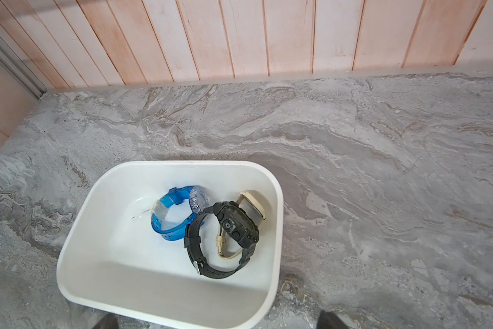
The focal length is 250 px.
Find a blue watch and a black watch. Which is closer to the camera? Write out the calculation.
Blue watch: pixel (177, 195), depth ≈ 34.0 cm
Black watch: pixel (239, 227), depth ≈ 24.8 cm
Compare the depths: 24.8 < 34.0
Closer: black watch
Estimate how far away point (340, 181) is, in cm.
31.1
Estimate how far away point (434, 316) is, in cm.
22.3
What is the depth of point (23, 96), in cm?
62.6
